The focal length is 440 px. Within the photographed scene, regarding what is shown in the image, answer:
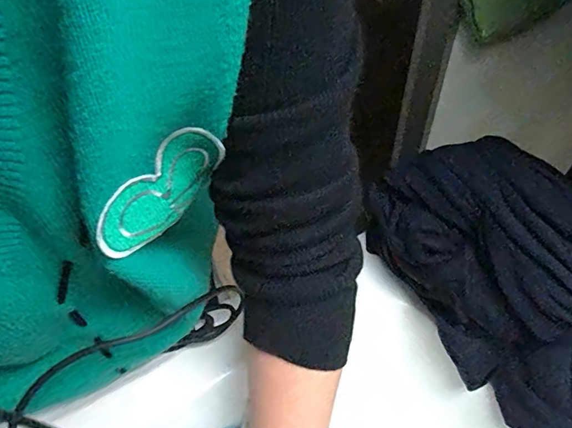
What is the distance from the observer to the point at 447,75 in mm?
661

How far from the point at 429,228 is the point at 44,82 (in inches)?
12.62

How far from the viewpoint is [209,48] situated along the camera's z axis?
170 mm

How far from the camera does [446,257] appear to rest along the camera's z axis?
384 millimetres

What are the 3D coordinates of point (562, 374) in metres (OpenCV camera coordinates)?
(0.238, 0.138, 0.352)

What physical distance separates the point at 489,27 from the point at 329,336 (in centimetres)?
43.1

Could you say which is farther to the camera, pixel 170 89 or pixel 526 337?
pixel 526 337

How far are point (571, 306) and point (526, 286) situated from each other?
3.4 centimetres

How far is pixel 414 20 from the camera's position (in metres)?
0.647

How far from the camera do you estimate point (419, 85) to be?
0.682 metres

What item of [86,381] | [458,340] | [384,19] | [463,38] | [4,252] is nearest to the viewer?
[4,252]

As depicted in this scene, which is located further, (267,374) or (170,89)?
(267,374)

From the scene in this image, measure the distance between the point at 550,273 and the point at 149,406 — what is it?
0.379 meters

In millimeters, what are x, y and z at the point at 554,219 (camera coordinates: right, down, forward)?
(216, 5, 336)

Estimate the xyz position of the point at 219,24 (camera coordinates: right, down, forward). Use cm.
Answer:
(-2.2, -6.6, 16.4)

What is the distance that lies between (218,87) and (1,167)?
89mm

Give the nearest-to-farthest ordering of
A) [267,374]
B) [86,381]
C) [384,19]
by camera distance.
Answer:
1. [267,374]
2. [86,381]
3. [384,19]

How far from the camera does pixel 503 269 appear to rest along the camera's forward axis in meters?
0.348

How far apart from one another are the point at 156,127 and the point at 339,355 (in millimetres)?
193

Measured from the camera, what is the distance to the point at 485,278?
14.12 inches

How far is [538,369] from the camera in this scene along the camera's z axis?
35.3cm

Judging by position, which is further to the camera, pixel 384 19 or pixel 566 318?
pixel 384 19

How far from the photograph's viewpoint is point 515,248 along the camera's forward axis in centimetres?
34.2
